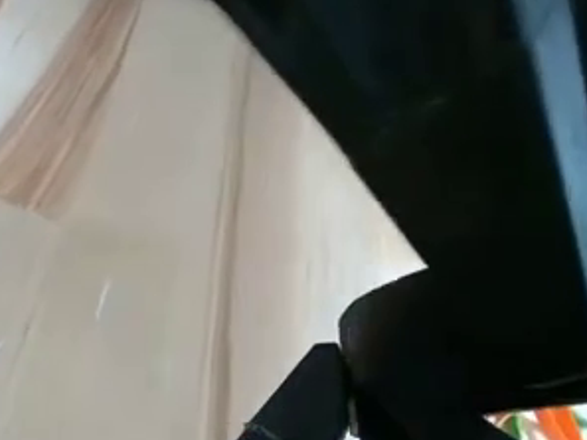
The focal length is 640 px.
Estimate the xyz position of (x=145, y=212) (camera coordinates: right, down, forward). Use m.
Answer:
(-0.049, -0.002, 0.215)

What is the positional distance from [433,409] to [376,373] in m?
0.014

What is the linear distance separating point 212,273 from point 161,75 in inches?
3.61

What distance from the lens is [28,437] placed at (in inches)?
5.92

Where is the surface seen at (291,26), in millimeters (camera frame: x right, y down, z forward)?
(0, -28, 95)

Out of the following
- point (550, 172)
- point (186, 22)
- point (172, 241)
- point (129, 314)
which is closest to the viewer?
point (550, 172)

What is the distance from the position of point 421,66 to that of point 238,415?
0.454ft

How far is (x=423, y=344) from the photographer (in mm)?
89

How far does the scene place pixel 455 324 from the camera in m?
0.083

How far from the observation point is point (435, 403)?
8.0 cm

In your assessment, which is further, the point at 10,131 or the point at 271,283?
the point at 271,283

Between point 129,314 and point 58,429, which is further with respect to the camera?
point 129,314

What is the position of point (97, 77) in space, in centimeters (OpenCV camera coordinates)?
(-7.1, -5.1, 23.9)

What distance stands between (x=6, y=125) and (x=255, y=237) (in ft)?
0.301

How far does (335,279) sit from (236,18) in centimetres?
16.6

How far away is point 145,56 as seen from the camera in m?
0.263

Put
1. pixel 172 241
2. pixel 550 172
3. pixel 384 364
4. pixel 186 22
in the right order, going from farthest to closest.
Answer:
1. pixel 186 22
2. pixel 172 241
3. pixel 384 364
4. pixel 550 172

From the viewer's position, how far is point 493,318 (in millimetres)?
77

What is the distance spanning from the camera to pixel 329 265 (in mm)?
260

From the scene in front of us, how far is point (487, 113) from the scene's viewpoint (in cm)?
7.5

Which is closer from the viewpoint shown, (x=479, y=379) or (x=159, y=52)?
(x=479, y=379)

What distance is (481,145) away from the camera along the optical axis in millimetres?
76

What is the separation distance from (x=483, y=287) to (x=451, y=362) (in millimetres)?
13
